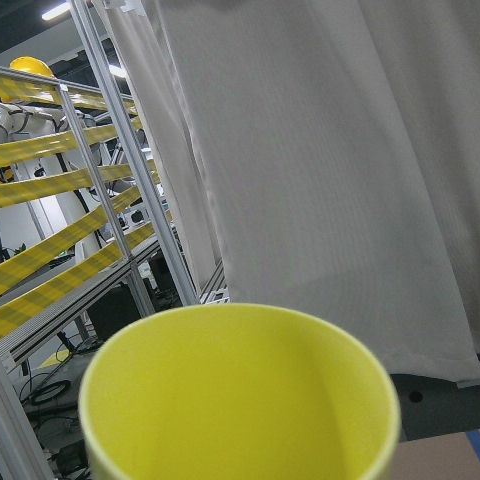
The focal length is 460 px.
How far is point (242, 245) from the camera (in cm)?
94.1
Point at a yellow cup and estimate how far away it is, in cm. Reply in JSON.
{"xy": [232, 390], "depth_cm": 15.9}
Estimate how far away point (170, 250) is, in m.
0.985
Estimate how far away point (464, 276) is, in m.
0.875
